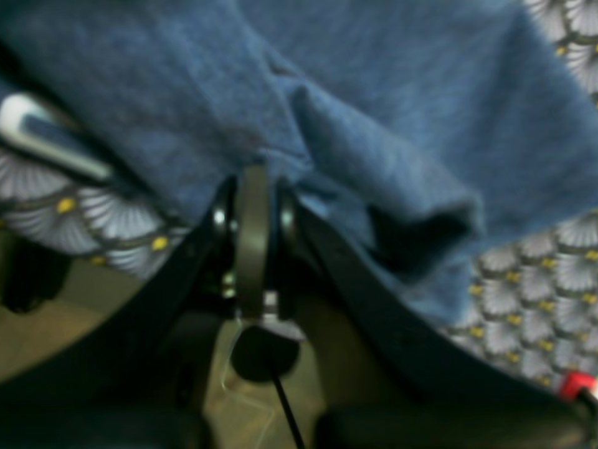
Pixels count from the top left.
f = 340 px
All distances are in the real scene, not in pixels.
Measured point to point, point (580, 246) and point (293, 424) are 799 millimetres apart.
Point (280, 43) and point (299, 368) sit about 1078 millimetres from each other.
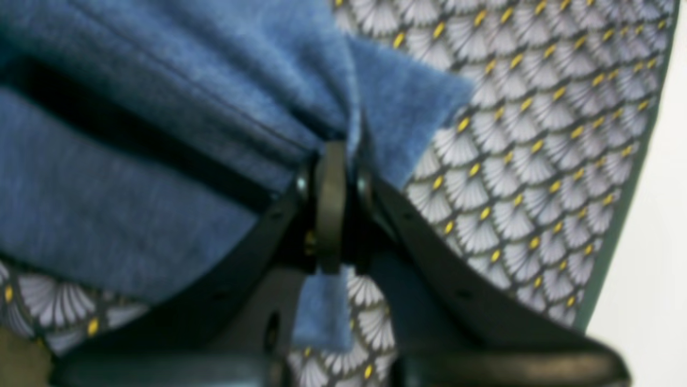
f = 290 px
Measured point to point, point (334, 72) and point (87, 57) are 93 millimetres apart.
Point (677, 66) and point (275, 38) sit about 319 millimetres from each other.
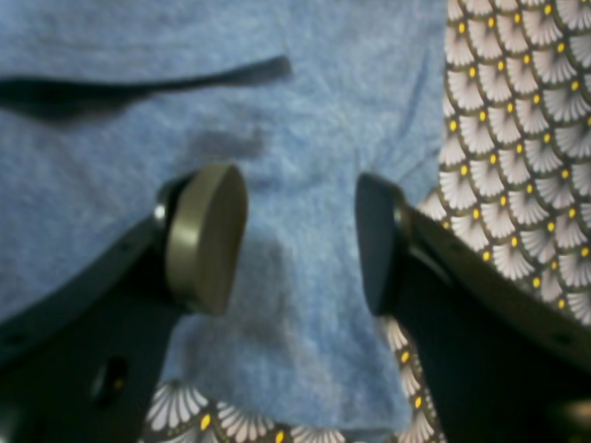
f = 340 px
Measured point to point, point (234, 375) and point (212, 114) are 111 millimetres apart.
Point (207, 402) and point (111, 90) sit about 135 millimetres from each other.
